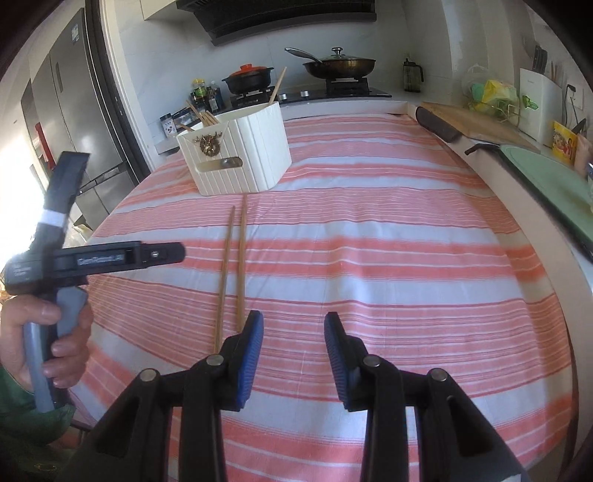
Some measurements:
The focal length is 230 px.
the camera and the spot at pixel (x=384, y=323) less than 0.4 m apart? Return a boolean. True
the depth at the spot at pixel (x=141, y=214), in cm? 40.7 cm
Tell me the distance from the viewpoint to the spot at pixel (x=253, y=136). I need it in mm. 286 mm
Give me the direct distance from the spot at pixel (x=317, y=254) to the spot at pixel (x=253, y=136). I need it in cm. 19.1 cm
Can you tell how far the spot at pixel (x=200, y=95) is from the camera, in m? 0.977 m
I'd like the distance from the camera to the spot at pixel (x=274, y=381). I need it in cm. 15.0 cm
